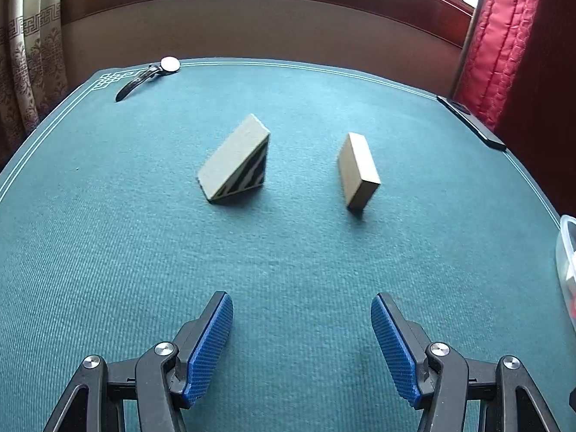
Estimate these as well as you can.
Set the gripper width for the wedge block at (235,166): how wide is it, in inches? Just the number. 1.6
Which is the closer of the two, the plain rectangular wooden block at (358,177) or the wristwatch? plain rectangular wooden block
